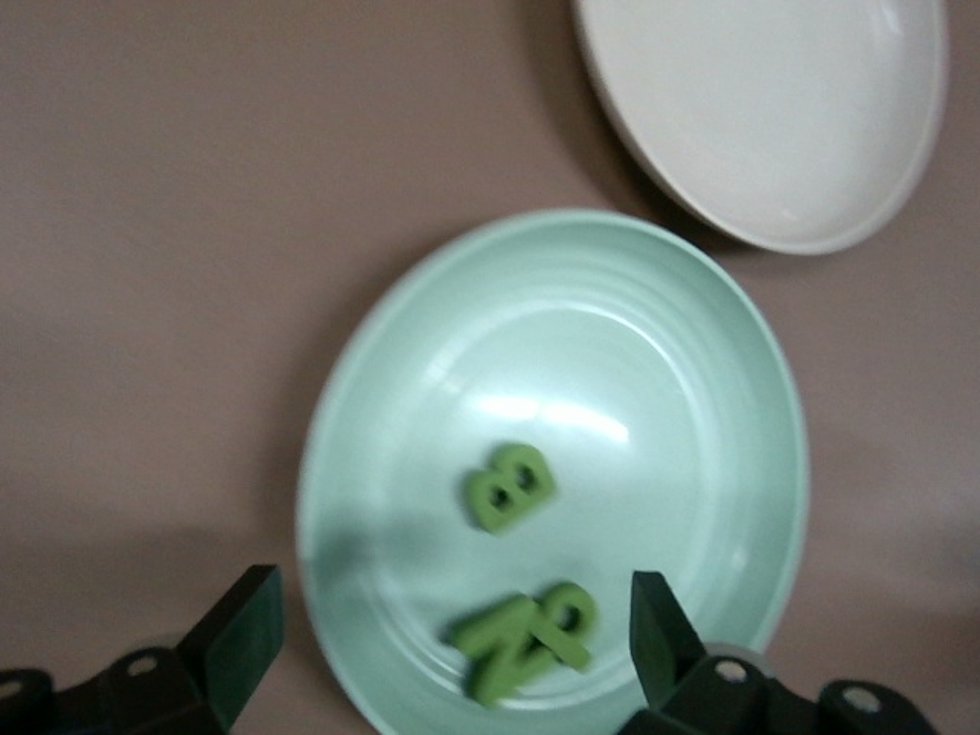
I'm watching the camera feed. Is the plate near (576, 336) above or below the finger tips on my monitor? The plate near (576, 336) appears above the finger tips in the 2D image.
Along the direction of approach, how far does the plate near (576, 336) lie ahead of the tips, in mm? I'd say 67 millimetres.
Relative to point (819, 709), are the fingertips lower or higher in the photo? The fingertips are higher in the photo.
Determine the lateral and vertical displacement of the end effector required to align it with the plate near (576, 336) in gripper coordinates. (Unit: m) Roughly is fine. Shift 0.04 metres right and 0.07 metres up.
